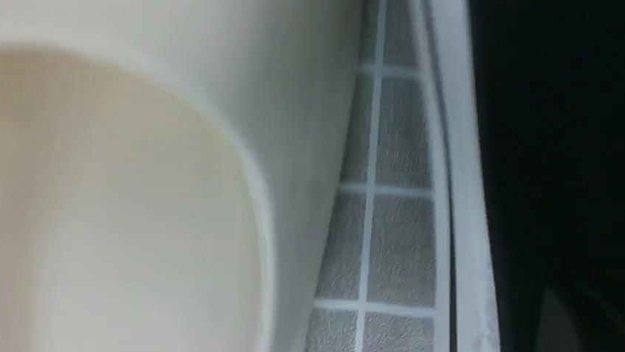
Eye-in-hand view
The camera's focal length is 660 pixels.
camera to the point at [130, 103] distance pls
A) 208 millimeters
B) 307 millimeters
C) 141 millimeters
A
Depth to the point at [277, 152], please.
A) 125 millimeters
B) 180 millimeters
B
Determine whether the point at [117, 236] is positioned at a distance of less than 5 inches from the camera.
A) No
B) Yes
A
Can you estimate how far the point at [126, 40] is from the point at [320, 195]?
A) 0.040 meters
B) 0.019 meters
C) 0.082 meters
C
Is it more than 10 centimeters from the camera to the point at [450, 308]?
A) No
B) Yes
B
